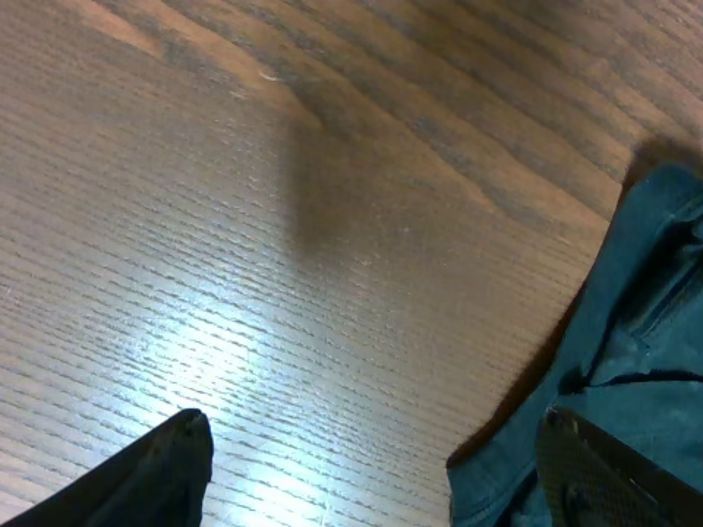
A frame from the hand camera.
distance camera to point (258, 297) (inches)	7.3
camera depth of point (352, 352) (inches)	7.5
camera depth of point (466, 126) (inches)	7.0
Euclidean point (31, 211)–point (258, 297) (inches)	3.3
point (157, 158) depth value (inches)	6.8
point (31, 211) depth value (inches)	6.8
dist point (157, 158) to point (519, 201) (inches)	5.4
